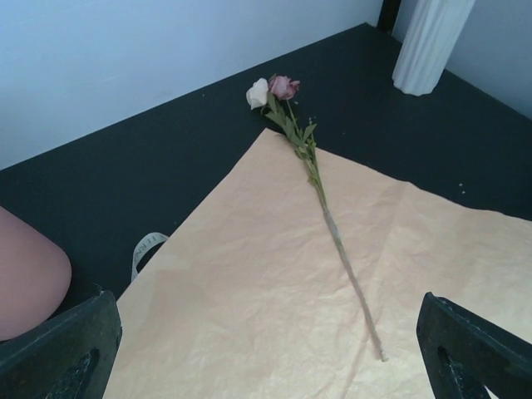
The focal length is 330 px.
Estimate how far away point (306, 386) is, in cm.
33.7
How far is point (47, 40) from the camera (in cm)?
43.6
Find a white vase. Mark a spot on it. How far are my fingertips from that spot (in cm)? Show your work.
Where the fingertips would meet: at (269, 313), depth ≈ 9.6 cm
White vase: at (438, 20), depth ≈ 49.3 cm
Forward = object depth − fingertip depth = 49.3 − 9.6 = 39.7 cm
Right of the fingertips ≈ 26.2 cm
Down from the fingertips ≈ -31.1 cm
Distance = √(forward² + right² + down²) = √(39.7² + 26.2² + (-31.1)²) = 56.8 cm
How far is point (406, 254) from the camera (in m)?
0.418
